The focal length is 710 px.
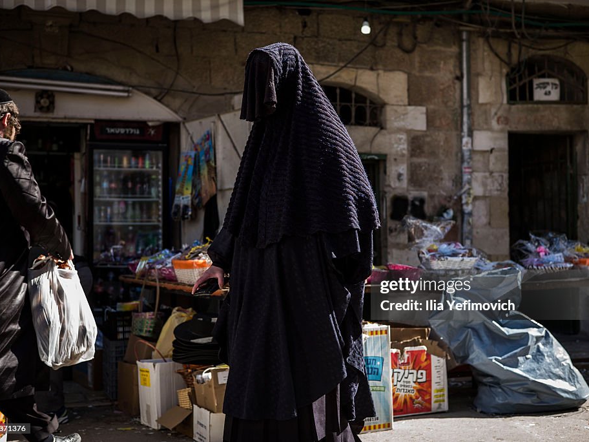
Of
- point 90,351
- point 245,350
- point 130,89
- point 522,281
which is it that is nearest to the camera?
point 245,350

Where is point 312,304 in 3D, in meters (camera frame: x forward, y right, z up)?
(2.78, 0.07, -0.33)

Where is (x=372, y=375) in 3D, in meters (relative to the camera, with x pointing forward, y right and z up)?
(4.73, 0.52, -1.02)

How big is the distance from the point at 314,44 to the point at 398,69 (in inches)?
43.9

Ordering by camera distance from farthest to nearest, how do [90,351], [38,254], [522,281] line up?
[522,281] → [38,254] → [90,351]

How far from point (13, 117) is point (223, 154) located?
11.8 ft

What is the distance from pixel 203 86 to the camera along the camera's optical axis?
804cm

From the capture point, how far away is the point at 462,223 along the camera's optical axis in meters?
8.83

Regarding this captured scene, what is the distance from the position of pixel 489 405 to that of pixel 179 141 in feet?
15.6

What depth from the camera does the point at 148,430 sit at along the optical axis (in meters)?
4.86

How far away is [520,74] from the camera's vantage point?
354 inches

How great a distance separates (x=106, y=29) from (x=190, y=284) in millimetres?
3639

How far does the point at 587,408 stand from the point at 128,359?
11.3 feet

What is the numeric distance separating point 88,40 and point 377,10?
10.7ft

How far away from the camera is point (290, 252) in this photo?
282cm

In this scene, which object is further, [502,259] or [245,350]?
[502,259]

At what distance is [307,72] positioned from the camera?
2.92m

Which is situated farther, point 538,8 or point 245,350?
point 538,8

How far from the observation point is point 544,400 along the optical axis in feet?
16.6

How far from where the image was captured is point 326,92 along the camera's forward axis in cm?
855

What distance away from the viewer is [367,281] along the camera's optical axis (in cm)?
537

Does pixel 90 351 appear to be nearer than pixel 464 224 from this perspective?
Yes

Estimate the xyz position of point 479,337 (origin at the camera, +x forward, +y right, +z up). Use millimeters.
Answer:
(5205, 1355, -854)
